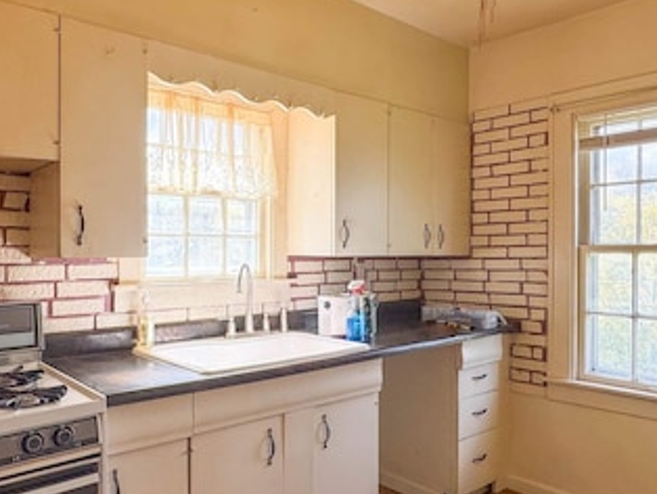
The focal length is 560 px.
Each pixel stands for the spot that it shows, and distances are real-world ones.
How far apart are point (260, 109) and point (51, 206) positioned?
4.24ft

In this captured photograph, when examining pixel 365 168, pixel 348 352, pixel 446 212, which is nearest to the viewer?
pixel 348 352

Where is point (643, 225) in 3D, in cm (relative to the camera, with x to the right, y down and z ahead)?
(157, -12, 308)

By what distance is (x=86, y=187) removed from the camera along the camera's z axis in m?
1.84

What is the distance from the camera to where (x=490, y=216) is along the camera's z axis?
3623mm

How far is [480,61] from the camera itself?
367 centimetres

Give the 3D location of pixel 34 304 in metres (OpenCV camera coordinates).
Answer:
(-1.09, 0.21, 1.93)

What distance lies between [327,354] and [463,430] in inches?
48.7

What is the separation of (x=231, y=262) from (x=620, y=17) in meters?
2.39

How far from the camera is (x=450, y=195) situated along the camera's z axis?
139 inches

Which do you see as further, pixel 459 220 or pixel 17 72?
pixel 459 220

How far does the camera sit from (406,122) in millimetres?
3212

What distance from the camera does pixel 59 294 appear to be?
2.08 m

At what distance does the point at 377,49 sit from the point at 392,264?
1.34 metres

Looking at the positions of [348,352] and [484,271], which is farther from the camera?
[484,271]

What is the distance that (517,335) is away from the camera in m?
3.51

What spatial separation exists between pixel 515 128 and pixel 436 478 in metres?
2.07

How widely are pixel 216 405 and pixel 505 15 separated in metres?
2.61

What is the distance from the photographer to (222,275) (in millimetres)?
2753

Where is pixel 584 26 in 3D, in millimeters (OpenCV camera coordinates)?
(1369, -1217, 3206)

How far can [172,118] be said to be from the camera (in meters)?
2.47

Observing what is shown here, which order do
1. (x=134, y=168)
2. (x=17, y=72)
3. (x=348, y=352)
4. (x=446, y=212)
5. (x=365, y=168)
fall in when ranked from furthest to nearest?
1. (x=446, y=212)
2. (x=365, y=168)
3. (x=348, y=352)
4. (x=134, y=168)
5. (x=17, y=72)

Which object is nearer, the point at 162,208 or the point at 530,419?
the point at 162,208
